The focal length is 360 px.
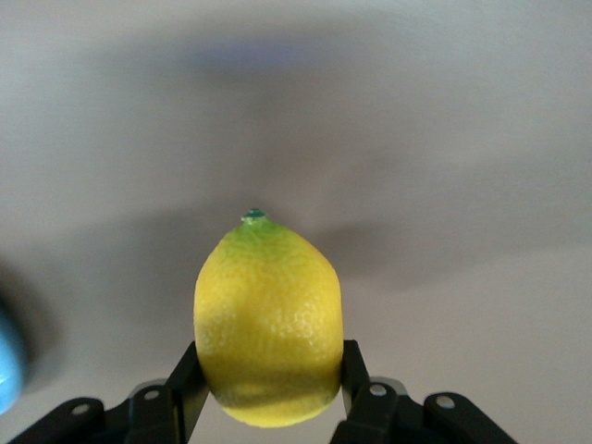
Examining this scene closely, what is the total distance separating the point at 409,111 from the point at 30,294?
0.964 ft

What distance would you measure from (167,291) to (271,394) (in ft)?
0.502

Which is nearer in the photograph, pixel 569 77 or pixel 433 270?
pixel 569 77

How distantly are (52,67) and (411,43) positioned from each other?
18.3 centimetres

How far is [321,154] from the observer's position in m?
0.195

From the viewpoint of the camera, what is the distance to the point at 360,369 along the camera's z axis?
129mm

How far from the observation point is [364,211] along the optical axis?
209 mm

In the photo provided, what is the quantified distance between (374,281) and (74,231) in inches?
7.90

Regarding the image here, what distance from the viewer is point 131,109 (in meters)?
0.193

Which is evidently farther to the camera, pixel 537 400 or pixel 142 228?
pixel 537 400

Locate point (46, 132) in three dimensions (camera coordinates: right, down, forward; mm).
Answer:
(-145, -52, 204)

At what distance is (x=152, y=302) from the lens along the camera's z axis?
260 mm

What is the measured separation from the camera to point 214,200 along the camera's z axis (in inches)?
8.46

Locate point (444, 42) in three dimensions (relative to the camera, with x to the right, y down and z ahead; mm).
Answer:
(68, -84, 164)

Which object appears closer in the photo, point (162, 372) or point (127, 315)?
point (127, 315)

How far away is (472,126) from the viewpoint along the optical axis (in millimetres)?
181

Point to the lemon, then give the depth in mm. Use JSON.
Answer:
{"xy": [269, 324], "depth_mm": 118}

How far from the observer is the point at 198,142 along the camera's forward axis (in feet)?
0.652
